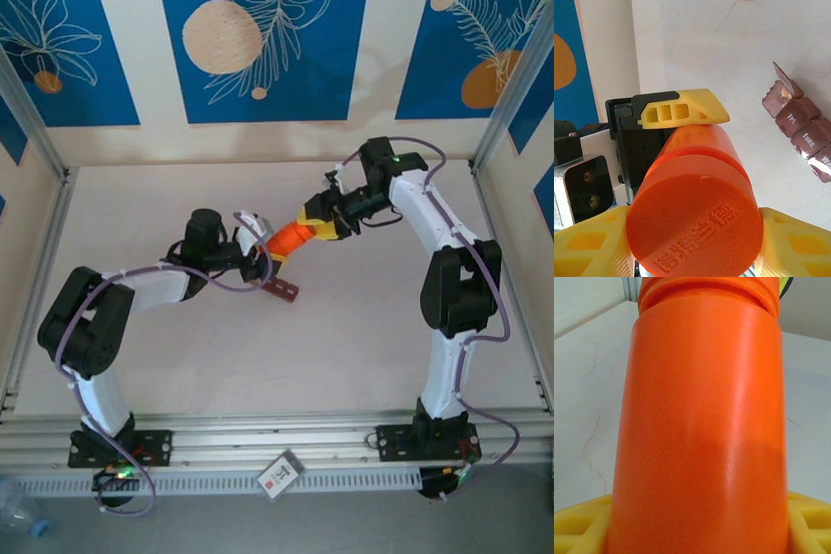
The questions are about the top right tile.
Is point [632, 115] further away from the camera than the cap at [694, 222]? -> Yes.
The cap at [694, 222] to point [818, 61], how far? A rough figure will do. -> The direct distance between the cap at [694, 222] and point [818, 61] works out to 22 cm.
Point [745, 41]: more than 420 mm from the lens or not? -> No.
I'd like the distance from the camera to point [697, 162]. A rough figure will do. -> Looking through the camera, point [697, 162] is about 8 cm away.
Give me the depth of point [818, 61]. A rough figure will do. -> Point [818, 61] lies at roughly 22 cm from the camera.
